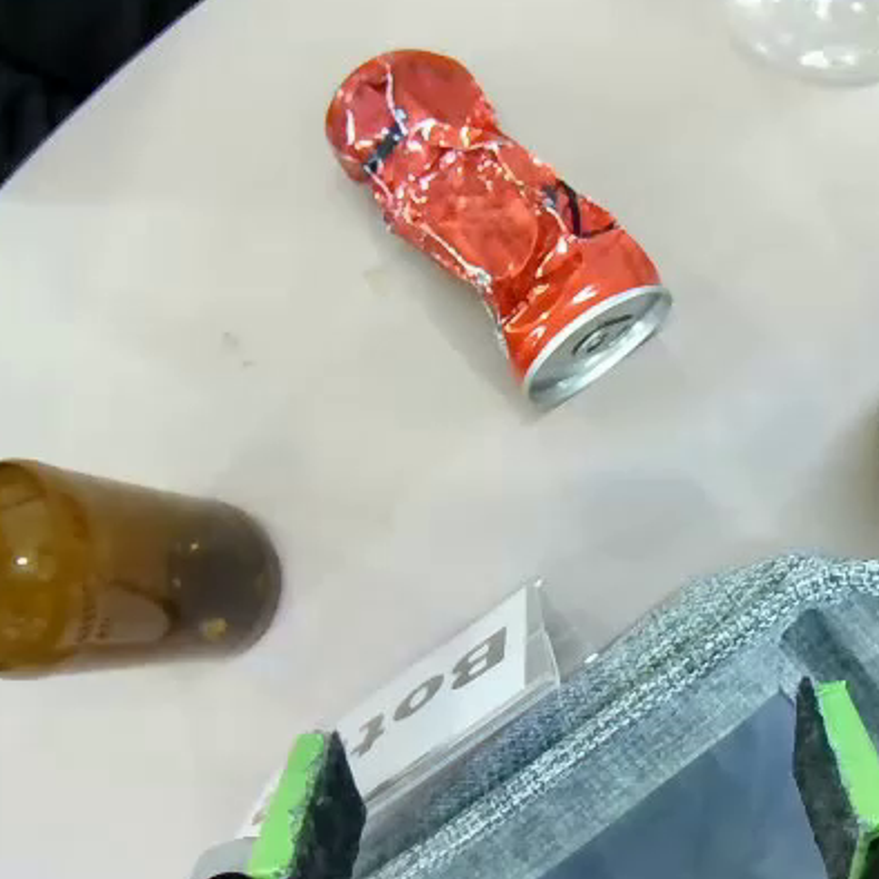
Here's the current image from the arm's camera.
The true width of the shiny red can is 0.044 metres.
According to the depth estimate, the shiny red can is 0.222 metres from the camera.
